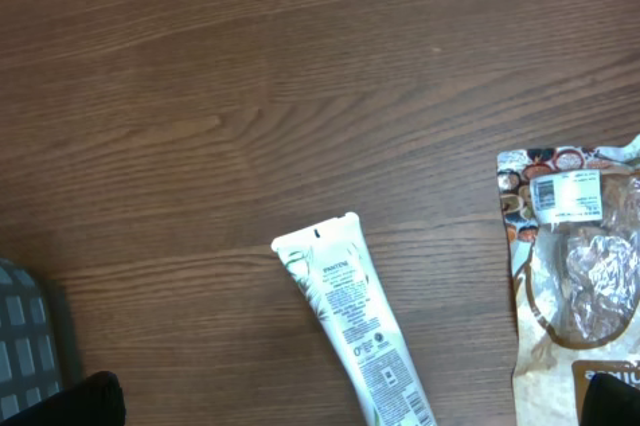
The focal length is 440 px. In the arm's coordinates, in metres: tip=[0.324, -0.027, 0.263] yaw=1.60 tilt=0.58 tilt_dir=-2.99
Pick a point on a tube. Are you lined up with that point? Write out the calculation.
Tube: at (322, 253)
Going straight down, the gripper lands at: (370, 324)
Gap right in the image ≈ -0.037 m
Gap up in the image ≈ 0.055 m
Image right, in the arm's axes = (cos(yaw), sin(yaw)) = (cos(1.60), sin(1.60)) = (-0.029, 1.000)
Image up, in the arm's axes = (-sin(yaw), cos(yaw)) = (-1.000, -0.029)
Move = gap right × image right + gap up × image up = -0.037 × (-0.029, 1.000) + 0.055 × (-1.000, -0.029) = (-0.054, -0.039) m
New position = tip + move = (0.324, -0.027) + (-0.054, -0.039) = (0.270, -0.066) m
Distance to move = √((-0.054)² + (-0.039)²) = 0.067 m
Lined up (within 0.02 m)? 0.067 ≥ 0.02, so no
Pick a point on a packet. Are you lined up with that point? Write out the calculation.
Packet: at (611, 207)
Going straight down, the gripper lands at: (370, 324)
Gap right in the image ≈ 0.184 m
Gap up in the image ≈ 0.090 m
Image right, in the arm's axes = (cos(yaw), sin(yaw)) = (cos(1.60), sin(1.60)) = (-0.029, 1.000)
Image up, in the arm's axes = (-sin(yaw), cos(yaw)) = (-1.000, -0.029)
Move = gap right × image right + gap up × image up = 0.184 × (-0.029, 1.000) + 0.090 × (-1.000, -0.029) = (-0.095, 0.181) m
New position = tip + move = (0.324, -0.027) + (-0.095, 0.181) = (0.229, 0.154) m
Distance to move = √((-0.095)² + 0.181²) = 0.204 m
Lined up (within 0.02 m)? 0.204 ≥ 0.02, so no
